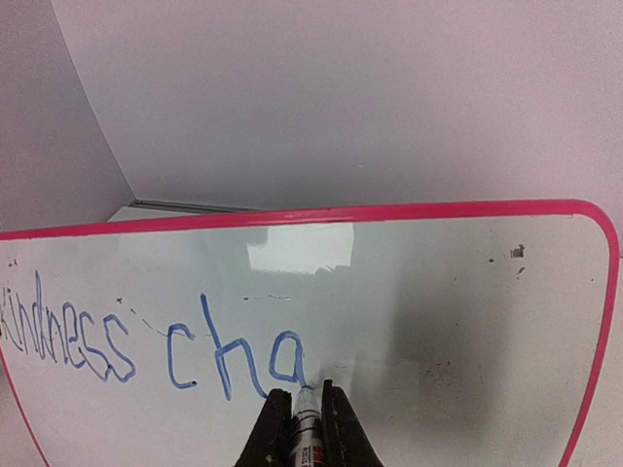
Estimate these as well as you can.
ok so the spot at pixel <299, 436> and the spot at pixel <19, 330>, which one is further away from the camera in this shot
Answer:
The spot at pixel <19, 330>.
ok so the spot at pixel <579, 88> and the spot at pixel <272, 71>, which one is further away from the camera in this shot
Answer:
The spot at pixel <272, 71>.
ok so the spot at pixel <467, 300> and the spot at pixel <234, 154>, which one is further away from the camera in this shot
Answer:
The spot at pixel <234, 154>.
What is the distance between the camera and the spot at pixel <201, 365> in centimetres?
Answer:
15.6 cm.
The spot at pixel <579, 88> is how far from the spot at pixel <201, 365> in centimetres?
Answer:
47.0 cm.
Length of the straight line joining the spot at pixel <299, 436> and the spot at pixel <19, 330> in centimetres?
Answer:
25.9 cm.
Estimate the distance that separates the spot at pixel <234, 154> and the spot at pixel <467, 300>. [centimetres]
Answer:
53.5 cm.
